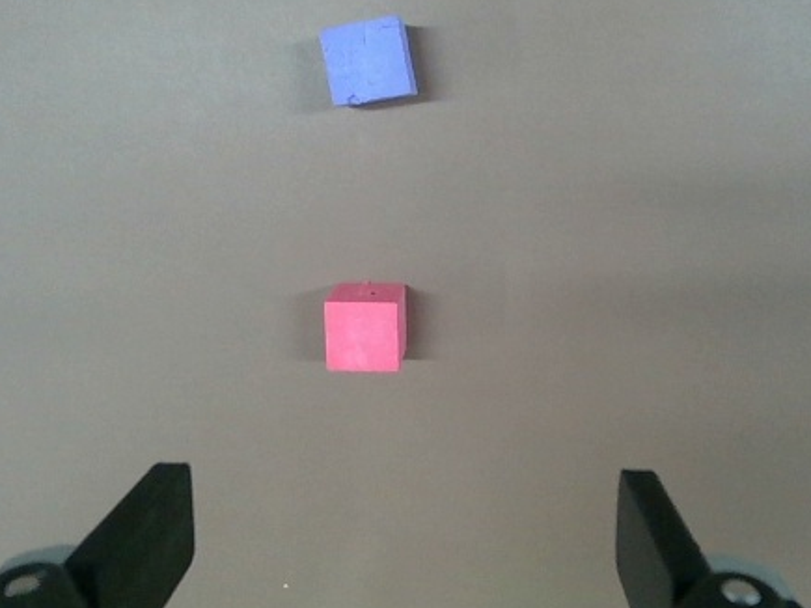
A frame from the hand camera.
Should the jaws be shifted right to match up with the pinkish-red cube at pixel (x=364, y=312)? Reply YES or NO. NO
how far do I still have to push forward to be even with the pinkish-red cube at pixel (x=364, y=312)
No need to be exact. 42 cm
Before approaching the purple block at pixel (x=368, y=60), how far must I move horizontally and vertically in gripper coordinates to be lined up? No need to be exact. 5 cm left / 16 cm up
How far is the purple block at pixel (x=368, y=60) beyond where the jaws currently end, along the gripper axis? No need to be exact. 40 cm
